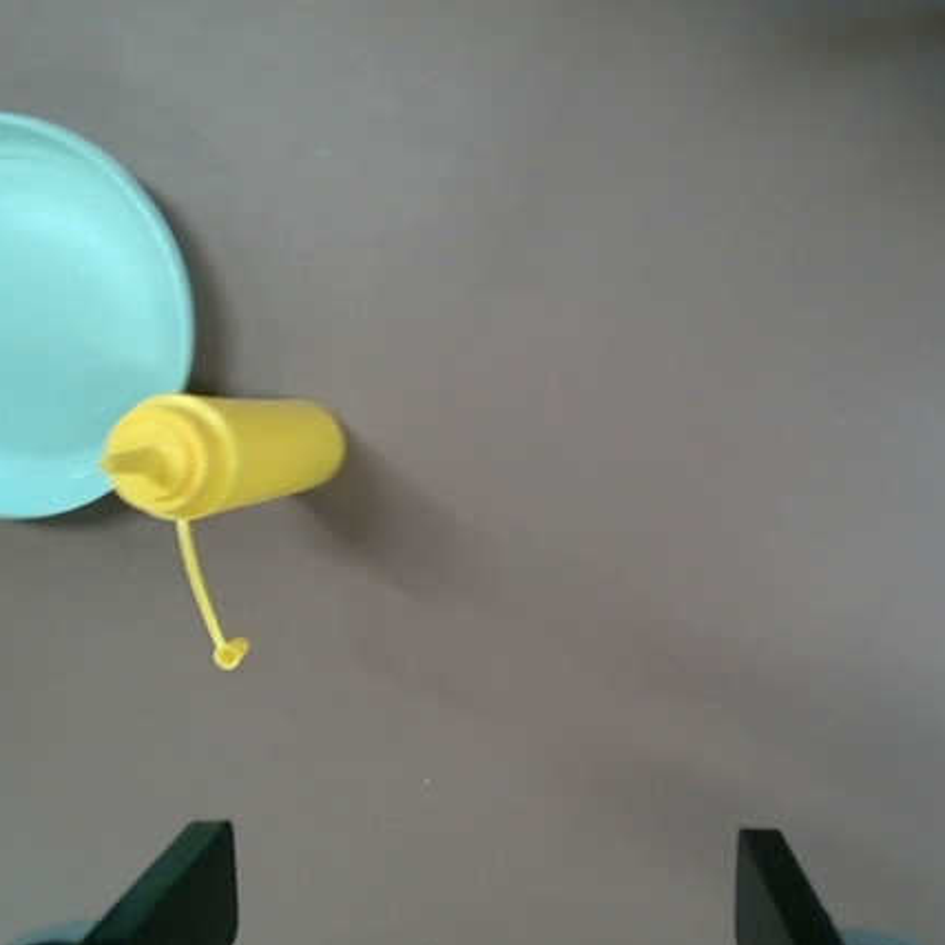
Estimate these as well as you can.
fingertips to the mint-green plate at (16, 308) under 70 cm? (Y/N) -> Y
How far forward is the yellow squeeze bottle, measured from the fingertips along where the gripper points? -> 15.2 cm forward.
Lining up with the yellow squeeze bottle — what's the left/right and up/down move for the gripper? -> 11.8 cm left and 7.0 cm up, roughly.
